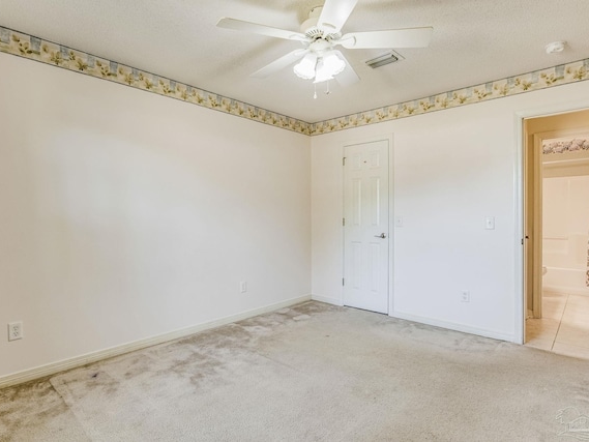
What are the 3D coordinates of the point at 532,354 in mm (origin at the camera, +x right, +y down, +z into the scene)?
(1976, 1111, 2880)

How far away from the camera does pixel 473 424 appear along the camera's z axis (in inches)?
74.7

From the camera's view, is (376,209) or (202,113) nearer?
(202,113)

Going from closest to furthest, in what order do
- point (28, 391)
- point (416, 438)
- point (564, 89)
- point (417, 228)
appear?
point (416, 438), point (28, 391), point (564, 89), point (417, 228)

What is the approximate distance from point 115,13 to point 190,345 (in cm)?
257

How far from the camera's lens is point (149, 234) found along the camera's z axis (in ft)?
9.70

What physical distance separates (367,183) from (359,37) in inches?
94.4

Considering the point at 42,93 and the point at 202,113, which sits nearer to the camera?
the point at 42,93

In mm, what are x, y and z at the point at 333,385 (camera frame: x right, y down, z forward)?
(266, 1121, 2310)

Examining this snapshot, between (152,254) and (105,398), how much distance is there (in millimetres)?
1213

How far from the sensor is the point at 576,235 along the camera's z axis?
19.5ft

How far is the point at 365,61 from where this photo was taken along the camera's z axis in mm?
2735

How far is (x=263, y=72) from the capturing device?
2.36m

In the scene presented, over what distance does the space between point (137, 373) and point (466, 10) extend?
3.26 meters

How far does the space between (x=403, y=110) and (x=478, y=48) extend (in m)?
1.28

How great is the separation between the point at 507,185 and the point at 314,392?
2.52 meters

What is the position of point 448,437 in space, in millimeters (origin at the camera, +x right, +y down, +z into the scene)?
(799, 1124, 1784)

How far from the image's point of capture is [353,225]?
4.31 m

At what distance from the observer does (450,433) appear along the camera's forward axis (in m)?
1.82

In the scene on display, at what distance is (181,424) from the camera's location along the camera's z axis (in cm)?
185

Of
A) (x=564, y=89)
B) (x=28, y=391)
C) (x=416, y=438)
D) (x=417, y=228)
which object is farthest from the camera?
(x=417, y=228)

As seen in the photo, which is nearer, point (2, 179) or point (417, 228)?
point (2, 179)

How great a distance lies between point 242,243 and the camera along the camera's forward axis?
3.78 m
